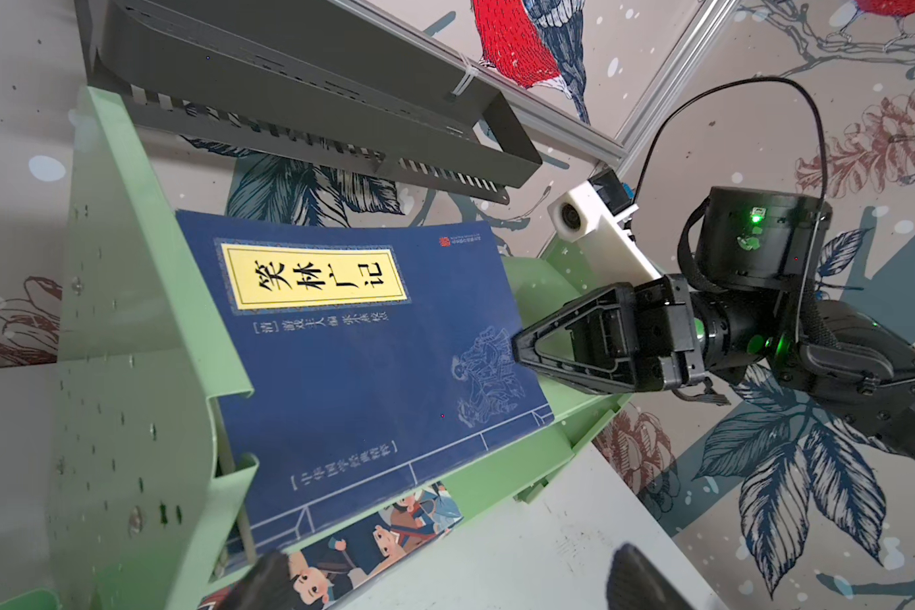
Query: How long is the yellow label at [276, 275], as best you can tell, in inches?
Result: approx. 3.4 in
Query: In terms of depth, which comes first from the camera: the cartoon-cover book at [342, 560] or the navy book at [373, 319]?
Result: the navy book
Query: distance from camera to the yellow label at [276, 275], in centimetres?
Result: approx. 20.4 cm
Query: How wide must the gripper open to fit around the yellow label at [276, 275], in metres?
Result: approx. 0.028 m
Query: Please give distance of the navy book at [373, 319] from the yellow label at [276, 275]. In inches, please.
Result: approx. 2.0 in
